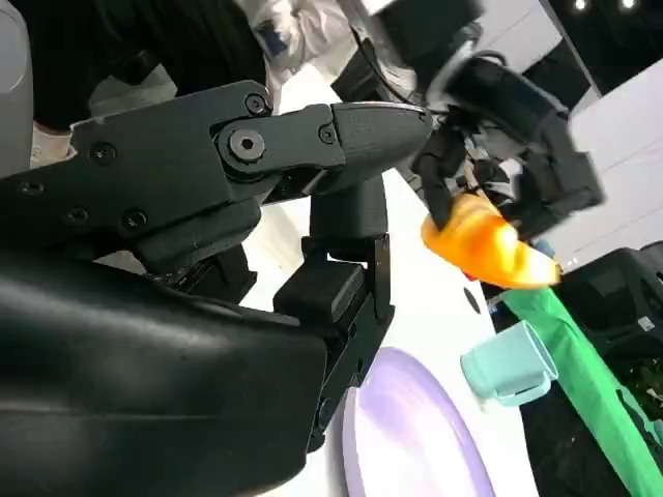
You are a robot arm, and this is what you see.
> I want to know how far the surface at <492, 236> is from the held roll at <482, 242>.
Approximately 0.9 cm.
> what is distance of the surface at <411, 60> to the camera
Approximately 27.8 cm.
> What's the camera's distance to the held roll at <482, 242>?
Approximately 30.3 cm.
